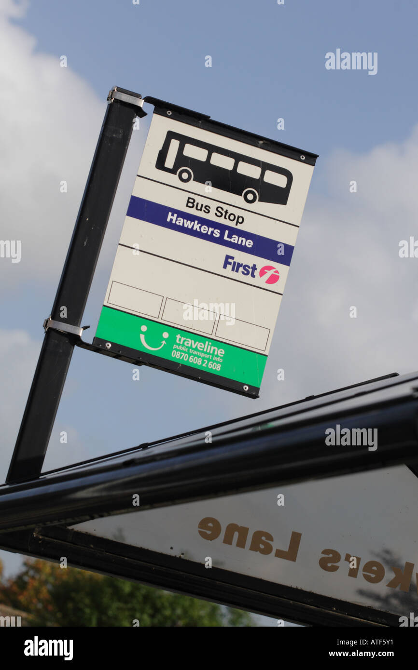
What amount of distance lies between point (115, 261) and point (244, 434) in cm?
485

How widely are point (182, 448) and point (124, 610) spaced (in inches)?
1725

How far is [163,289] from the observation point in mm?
6816

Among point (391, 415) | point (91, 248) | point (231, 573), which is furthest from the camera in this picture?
point (91, 248)

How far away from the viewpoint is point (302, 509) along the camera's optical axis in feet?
15.6

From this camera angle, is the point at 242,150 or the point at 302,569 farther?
the point at 242,150

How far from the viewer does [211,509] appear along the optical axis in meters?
4.72

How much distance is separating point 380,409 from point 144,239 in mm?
5414

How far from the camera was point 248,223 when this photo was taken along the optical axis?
6.99 meters

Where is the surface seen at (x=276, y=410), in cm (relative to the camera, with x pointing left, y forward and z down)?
(-45, 442, 50)

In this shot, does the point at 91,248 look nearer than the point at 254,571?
No

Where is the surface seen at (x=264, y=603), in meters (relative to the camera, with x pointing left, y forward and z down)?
(-0.38, 4.51, 1.82)

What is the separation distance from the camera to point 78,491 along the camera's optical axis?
272cm

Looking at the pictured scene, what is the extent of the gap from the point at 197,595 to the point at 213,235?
12.0 ft

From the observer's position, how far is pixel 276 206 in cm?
706

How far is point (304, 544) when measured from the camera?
4.73 metres

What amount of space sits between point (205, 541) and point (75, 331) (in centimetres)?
232

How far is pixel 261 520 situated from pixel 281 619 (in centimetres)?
66

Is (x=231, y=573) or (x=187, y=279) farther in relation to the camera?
(x=187, y=279)

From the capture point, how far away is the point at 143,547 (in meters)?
4.57

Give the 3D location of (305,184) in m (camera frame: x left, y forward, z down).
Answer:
(-1.02, 7.06, -1.59)

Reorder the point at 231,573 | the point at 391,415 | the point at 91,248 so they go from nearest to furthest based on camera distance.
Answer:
the point at 391,415 → the point at 231,573 → the point at 91,248

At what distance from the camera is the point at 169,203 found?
22.3 ft
